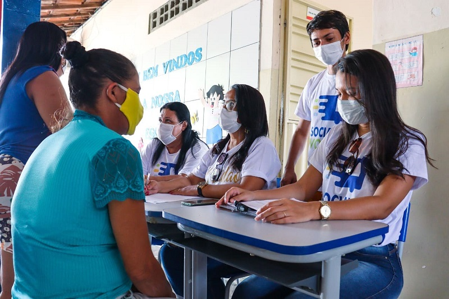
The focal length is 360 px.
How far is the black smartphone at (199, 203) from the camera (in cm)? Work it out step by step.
Edges: (181, 203), (217, 201)
True span across the line of sight ~ 15.3 cm
Span in the image = sqrt((217 - 181)**2 + (203 - 201)**2) = 36 px
Depth = focal length * true span / span in the image = 360 * 15.3 / 36 = 153.0 cm
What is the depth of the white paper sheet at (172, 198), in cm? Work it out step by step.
Edges: (146, 202), (198, 196)
True span across the line of sight ~ 25.7 cm
Span in the image = sqrt((198 - 146)**2 + (202 - 196)**2) = 52 px
Depth = focal length * true span / span in the image = 360 * 25.7 / 52 = 177.9 cm
